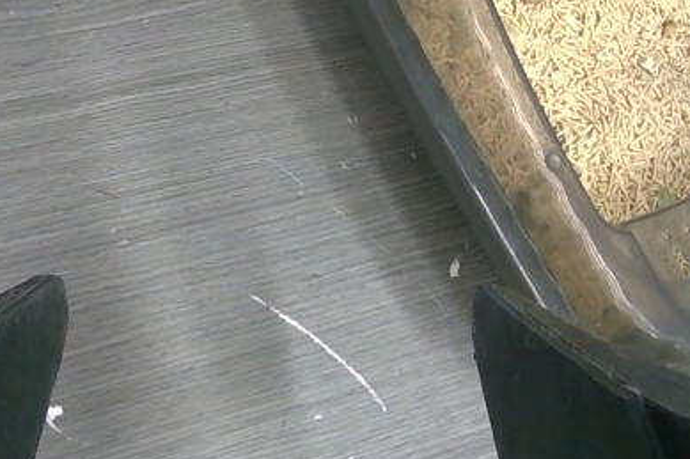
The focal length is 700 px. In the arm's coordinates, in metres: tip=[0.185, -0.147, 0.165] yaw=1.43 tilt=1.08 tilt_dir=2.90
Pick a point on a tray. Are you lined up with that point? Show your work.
Tray: pixel (463, 124)
Going straight down, the gripper lands at: (199, 319)
Error right in the image: about 0.089 m
Error up in the image: about 0.071 m
Image right, in the arm's axes = (cos(yaw), sin(yaw)) = (cos(1.43), sin(1.43)) = (0.140, 0.990)
Image up, in the arm's axes = (-sin(yaw), cos(yaw)) = (-0.990, 0.140)
Move = error right * image right + error up * image up = 0.089 * (0.140, 0.990) + 0.071 * (-0.990, 0.140) = (-0.058, 0.098) m
New position = tip + move = (0.185, -0.147) + (-0.058, 0.098) = (0.127, -0.049) m
Length of the move = sqrt((-0.058)^2 + 0.098^2) = 0.114 m
Lined up (within 0.02 m)? 0.114 >= 0.02, so no
